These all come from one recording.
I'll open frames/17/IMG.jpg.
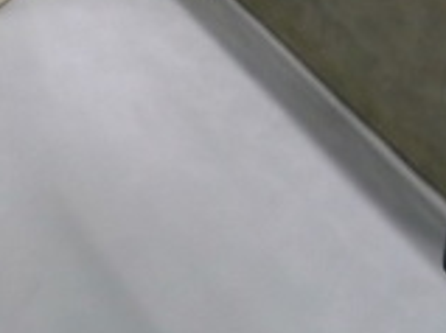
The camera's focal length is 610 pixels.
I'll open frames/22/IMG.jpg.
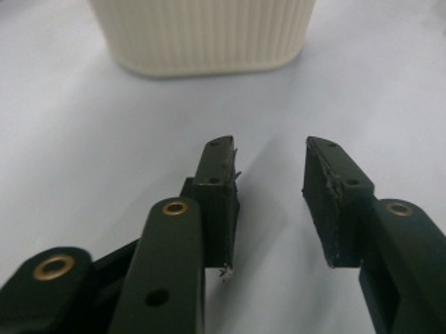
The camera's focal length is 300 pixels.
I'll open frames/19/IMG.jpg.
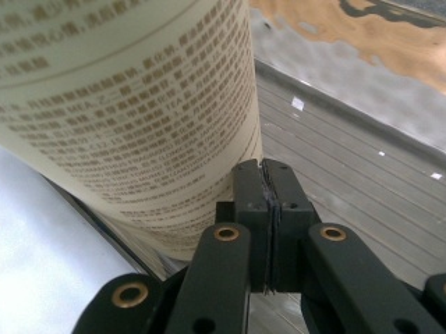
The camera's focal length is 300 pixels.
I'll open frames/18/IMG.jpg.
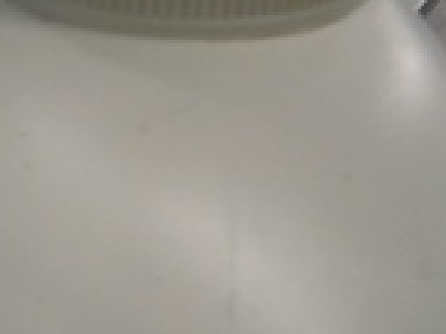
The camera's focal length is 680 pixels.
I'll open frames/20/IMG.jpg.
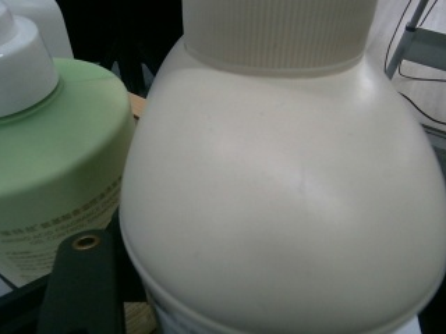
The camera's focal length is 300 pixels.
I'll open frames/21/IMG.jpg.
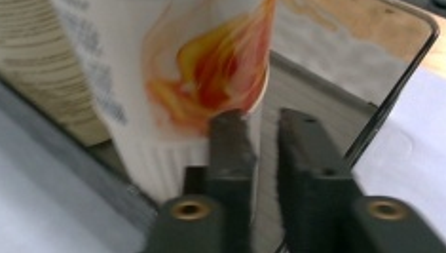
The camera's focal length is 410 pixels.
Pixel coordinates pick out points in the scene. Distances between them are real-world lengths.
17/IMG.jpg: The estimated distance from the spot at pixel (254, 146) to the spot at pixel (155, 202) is 43mm.
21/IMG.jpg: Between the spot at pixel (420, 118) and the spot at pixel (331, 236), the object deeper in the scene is the spot at pixel (420, 118).
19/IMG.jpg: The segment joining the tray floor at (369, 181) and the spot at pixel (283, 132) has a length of 60mm.
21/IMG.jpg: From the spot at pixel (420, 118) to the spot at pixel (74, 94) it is 203mm.
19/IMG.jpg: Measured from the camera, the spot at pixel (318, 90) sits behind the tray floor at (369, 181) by 34mm.
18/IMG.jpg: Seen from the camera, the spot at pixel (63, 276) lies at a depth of 56mm.
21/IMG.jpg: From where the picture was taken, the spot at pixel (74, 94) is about 202mm away.
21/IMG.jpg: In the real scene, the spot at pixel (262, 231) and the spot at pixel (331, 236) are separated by 143mm, point to point.
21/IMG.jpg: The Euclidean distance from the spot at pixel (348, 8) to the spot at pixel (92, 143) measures 162mm.
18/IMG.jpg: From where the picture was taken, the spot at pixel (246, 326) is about 57mm away.
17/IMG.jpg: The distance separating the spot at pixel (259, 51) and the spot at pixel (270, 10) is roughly 18mm.
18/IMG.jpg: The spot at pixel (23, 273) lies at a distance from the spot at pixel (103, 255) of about 7mm.
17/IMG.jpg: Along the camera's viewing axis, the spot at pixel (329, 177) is 229mm out.
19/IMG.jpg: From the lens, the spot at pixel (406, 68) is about 151mm away.
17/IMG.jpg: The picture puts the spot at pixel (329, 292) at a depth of 209mm.
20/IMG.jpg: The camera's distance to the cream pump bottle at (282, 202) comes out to 56mm.
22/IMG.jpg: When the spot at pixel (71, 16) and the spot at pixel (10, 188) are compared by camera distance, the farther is the spot at pixel (71, 16).
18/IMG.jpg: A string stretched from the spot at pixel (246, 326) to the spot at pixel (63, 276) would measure 16mm.
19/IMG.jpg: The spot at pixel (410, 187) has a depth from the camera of 168mm.
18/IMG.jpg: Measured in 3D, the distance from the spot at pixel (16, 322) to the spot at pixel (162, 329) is 13mm.
